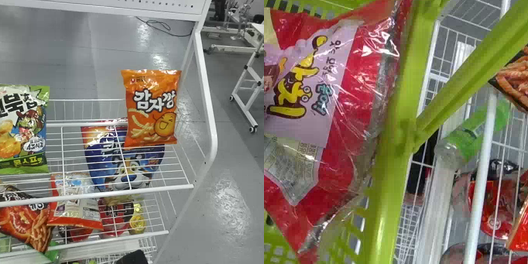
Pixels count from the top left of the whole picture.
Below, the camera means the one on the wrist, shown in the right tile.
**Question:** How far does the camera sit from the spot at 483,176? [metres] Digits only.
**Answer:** 0.384

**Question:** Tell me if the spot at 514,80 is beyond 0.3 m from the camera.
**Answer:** yes

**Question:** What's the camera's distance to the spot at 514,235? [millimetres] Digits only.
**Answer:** 342

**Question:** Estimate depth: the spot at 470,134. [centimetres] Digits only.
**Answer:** 63.5

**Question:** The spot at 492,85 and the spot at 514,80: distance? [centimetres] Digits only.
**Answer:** 2.8

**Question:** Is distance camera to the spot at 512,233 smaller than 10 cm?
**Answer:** no

